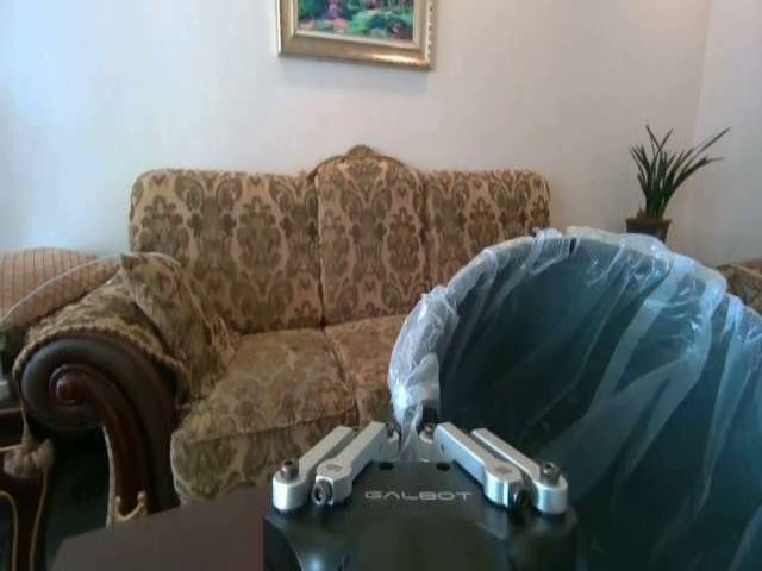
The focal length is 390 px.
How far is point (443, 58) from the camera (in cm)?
213.2
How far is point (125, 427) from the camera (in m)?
1.041
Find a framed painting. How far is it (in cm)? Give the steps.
Position in the image: (389, 32)
Edge pixels: (279, 34), (433, 34)
Span in the image = 433 - 279 = 154 px
Actual span ≈ 80.3 cm
Depth = focal length × actual span / span in the image = 390 × 80.3 / 154 = 203.4 cm
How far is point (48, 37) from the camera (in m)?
1.581
